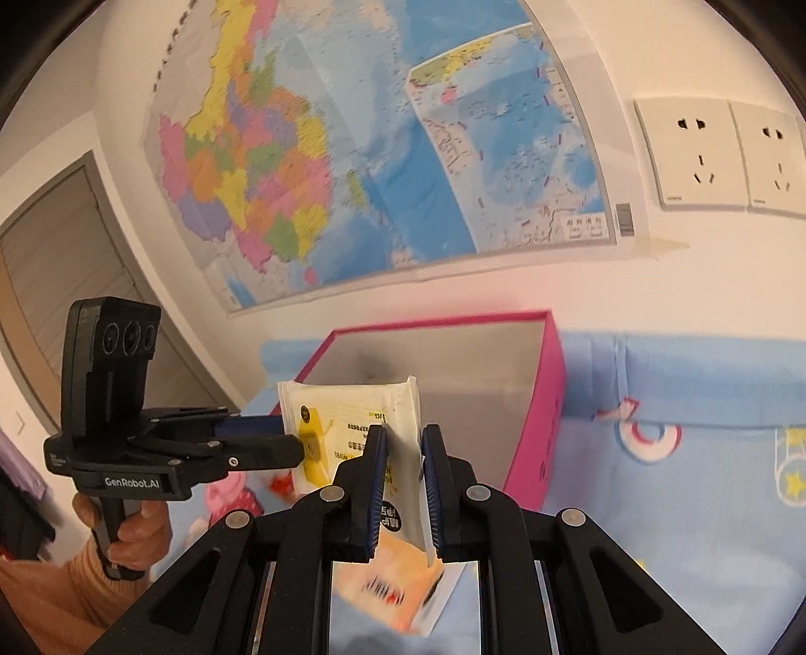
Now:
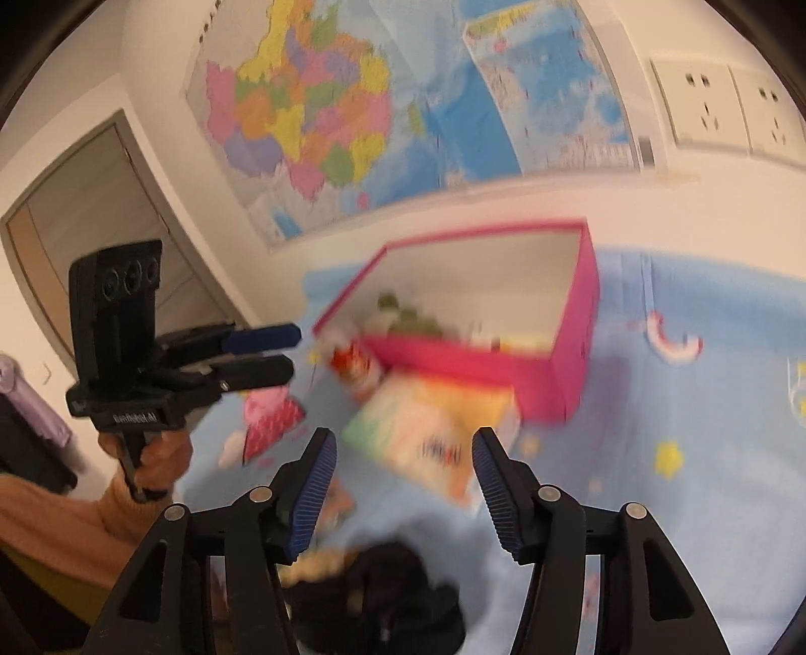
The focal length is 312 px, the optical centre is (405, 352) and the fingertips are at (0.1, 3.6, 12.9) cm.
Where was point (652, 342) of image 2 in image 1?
[624, 438]
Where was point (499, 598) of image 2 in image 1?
out of view
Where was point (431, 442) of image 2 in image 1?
[375, 584]
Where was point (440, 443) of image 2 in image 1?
[383, 586]
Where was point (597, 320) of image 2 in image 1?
[563, 415]
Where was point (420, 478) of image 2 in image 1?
[366, 610]
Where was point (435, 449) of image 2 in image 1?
[379, 590]
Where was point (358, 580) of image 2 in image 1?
out of view
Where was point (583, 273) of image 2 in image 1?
[547, 367]
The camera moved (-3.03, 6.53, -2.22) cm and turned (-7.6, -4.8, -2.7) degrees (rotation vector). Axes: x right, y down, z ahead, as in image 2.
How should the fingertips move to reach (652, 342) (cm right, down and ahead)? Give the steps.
In image 1: (624, 438)
Lens distortion: too large to triangulate
Estimated depth ≈ 22.3 cm
Right of the camera ≈ 23.1 cm
Down from the camera ≈ -0.9 cm
Offset = (right, down, depth) - fingertips = (23.1, -0.9, 22.3) - (0.1, 3.6, 12.9) = (23.0, -4.5, 9.4) cm
Would the fingertips close on that exact spot? no
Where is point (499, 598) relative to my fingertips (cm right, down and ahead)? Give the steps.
In image 1: out of view, so can't triangulate
Estimated depth ≈ 14.4 cm
Right of the camera ≈ 6.0 cm
Down from the camera ≈ 15.6 cm
Offset = (right, down, depth) - fingertips = (6.0, 15.6, 14.4) - (0.1, 3.6, 12.9) = (5.9, 12.0, 1.5) cm
Would the fingertips close on that exact spot? no
